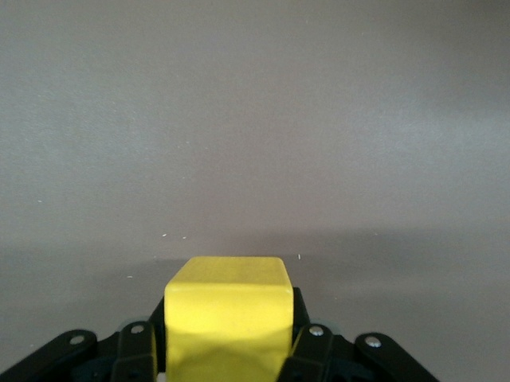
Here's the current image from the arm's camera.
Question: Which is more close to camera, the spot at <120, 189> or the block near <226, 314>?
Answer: block near <226, 314>

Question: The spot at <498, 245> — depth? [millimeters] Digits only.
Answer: 217

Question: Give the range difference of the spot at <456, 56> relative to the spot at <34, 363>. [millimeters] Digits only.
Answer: 117

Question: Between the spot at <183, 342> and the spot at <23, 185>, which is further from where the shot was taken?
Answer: spot at <23, 185>

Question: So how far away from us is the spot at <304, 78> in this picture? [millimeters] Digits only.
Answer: 206

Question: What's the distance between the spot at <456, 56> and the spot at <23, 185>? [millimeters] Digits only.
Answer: 303

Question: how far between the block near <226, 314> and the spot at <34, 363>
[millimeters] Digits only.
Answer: 62

